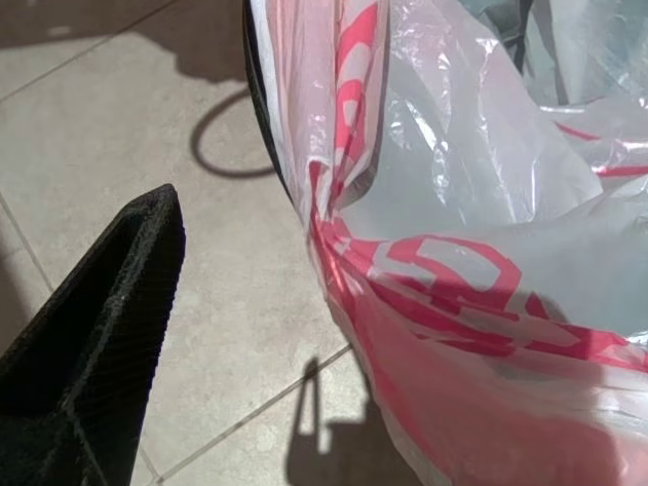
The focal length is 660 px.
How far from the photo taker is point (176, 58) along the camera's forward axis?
20.26 inches

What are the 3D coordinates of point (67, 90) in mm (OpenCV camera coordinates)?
(-193, -115, 514)

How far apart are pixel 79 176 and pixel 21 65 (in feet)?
0.36

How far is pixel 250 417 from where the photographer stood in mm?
428

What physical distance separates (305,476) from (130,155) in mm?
256

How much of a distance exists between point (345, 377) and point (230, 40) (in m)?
0.27

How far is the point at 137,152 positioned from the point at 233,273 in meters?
0.12

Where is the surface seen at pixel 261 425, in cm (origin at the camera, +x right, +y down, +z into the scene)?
(-3.9, 11.5, 42.5)

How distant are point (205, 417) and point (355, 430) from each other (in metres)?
0.10

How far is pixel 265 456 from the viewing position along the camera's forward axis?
419 millimetres

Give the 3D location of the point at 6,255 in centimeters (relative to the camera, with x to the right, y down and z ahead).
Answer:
(-21.9, 0.8, 47.7)

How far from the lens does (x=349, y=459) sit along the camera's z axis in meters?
0.41

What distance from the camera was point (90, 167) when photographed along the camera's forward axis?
49.2 centimetres

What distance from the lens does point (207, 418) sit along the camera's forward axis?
429 millimetres

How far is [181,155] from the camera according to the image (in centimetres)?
48.9

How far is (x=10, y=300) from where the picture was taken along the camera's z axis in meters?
0.47

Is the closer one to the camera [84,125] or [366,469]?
[366,469]

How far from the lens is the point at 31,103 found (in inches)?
20.24

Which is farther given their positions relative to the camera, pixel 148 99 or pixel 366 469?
pixel 148 99

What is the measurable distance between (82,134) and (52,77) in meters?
0.06
